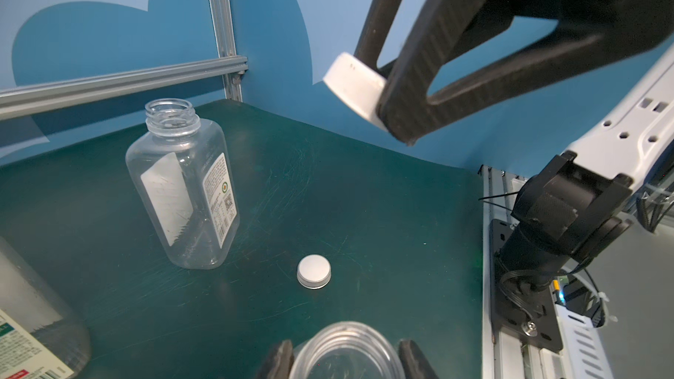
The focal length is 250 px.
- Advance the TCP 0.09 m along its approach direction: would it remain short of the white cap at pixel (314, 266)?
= Yep
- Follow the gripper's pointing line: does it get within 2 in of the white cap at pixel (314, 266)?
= Nope
